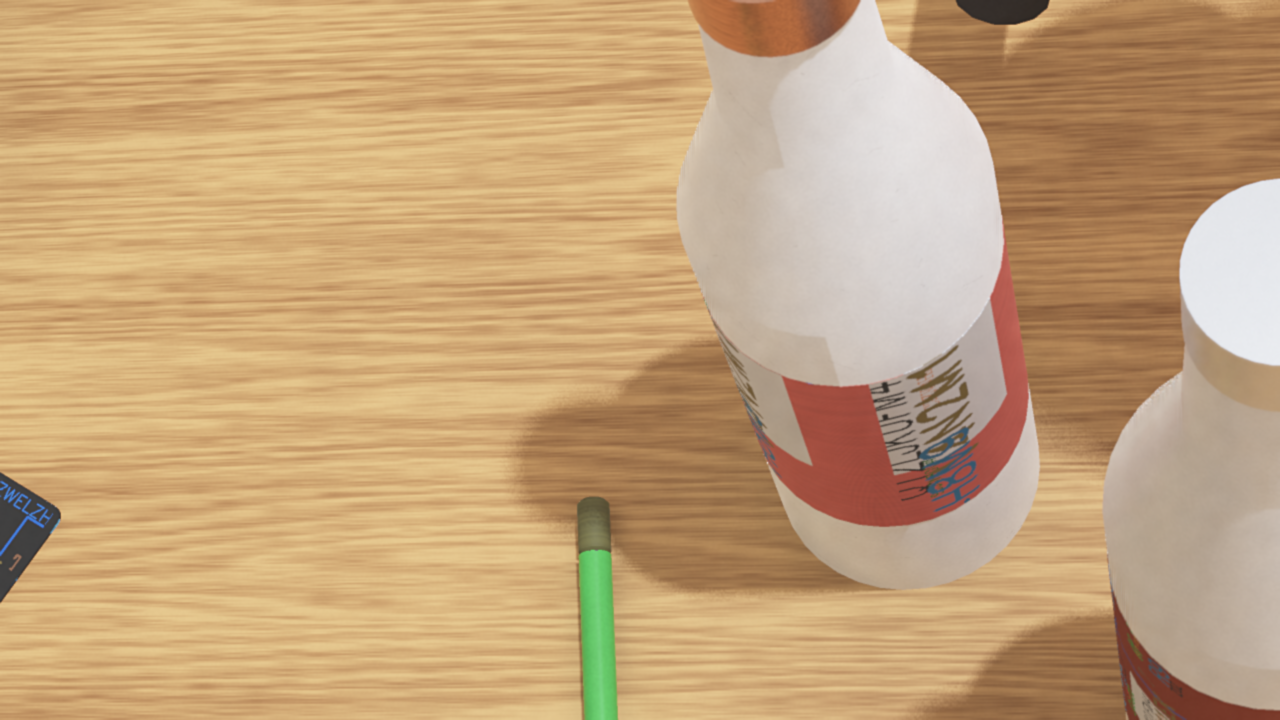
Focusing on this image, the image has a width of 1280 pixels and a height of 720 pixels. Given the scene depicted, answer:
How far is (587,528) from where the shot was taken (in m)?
0.670

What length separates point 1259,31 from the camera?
0.699m

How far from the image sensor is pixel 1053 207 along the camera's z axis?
690 mm

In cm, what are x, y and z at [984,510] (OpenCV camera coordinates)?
(7.5, 3.3, 63.1)

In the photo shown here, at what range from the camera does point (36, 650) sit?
0.691 meters

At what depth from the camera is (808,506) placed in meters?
0.629

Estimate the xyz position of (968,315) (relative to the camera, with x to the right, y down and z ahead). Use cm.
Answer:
(6.2, -0.8, 55.1)

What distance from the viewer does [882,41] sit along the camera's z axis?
1.620ft

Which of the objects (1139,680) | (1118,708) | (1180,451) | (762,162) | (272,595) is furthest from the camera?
(272,595)

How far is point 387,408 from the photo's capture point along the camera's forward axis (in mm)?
701

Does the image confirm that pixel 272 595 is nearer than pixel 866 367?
No

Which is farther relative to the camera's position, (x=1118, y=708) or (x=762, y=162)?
(x=1118, y=708)

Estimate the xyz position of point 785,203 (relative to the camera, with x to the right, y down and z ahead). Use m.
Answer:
(0.026, -0.027, 0.512)

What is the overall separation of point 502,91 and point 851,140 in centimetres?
24.3

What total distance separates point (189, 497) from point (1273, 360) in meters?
0.348

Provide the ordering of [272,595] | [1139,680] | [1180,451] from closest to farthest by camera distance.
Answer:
1. [1180,451]
2. [1139,680]
3. [272,595]

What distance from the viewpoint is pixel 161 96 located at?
2.459 ft

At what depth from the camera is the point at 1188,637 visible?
0.497 metres

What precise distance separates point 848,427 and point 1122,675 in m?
0.073

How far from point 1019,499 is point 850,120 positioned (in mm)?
174

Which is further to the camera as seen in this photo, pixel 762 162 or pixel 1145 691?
pixel 1145 691
